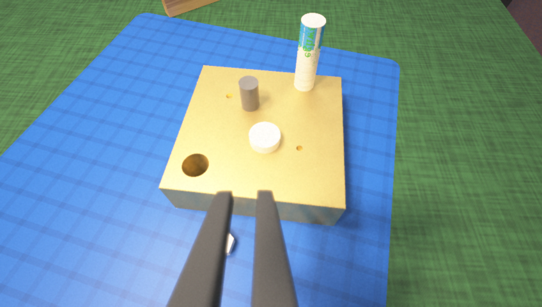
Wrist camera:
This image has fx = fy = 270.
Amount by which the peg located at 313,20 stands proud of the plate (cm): 7 cm
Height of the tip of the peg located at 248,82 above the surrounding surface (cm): 3 cm
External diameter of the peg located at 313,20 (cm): 2 cm
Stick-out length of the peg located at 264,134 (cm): 1 cm
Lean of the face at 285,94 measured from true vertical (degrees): 90°
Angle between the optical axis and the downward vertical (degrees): 32°
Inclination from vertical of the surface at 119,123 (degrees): 90°
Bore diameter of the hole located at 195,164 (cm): 2 cm
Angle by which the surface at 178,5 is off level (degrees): 90°
